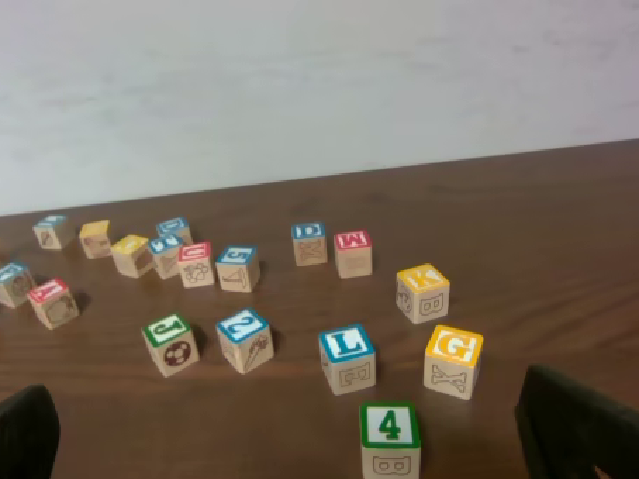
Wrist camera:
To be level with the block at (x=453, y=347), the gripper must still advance 7 inches.
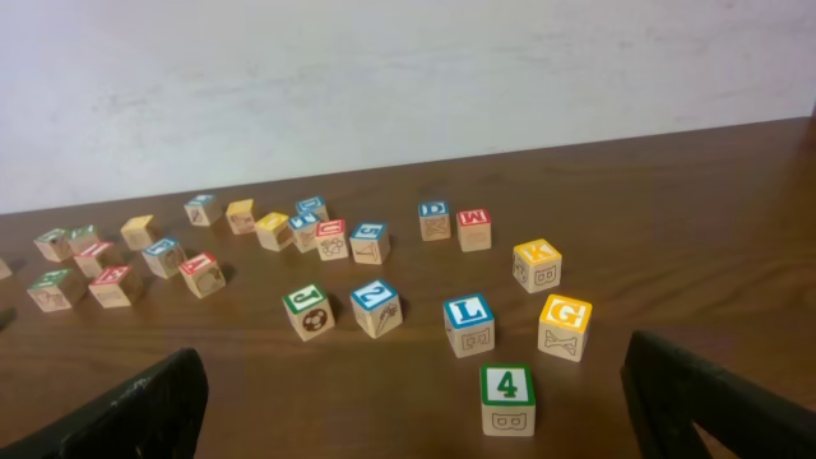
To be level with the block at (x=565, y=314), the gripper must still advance 7 inches.
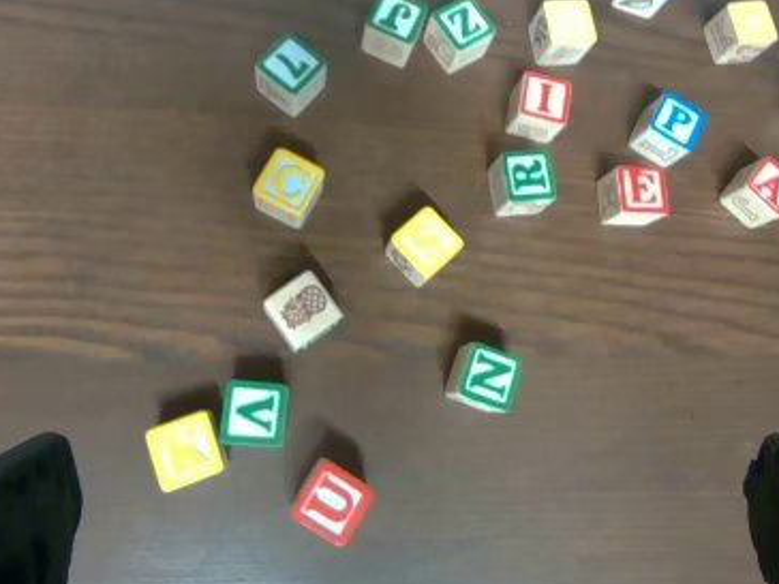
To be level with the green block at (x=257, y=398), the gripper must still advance 8 inches.
